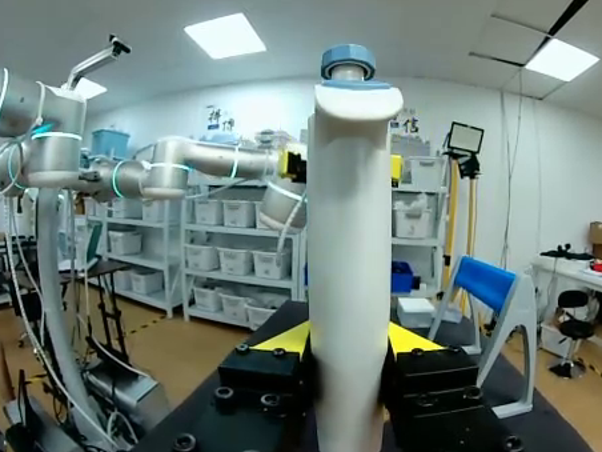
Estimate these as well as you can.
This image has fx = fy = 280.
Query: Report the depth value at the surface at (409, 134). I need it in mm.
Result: Roughly 2536 mm from the viewpoint.
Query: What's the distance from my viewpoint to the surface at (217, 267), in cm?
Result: I'd estimate 263.0 cm.
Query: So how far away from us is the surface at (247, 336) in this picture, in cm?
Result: Roughly 235.9 cm from the viewpoint.
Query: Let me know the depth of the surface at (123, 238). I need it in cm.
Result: Somewhere near 283.1 cm.
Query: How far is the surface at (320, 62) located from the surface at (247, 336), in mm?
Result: About 2706 mm.
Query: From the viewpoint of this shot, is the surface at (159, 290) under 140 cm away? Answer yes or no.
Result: No
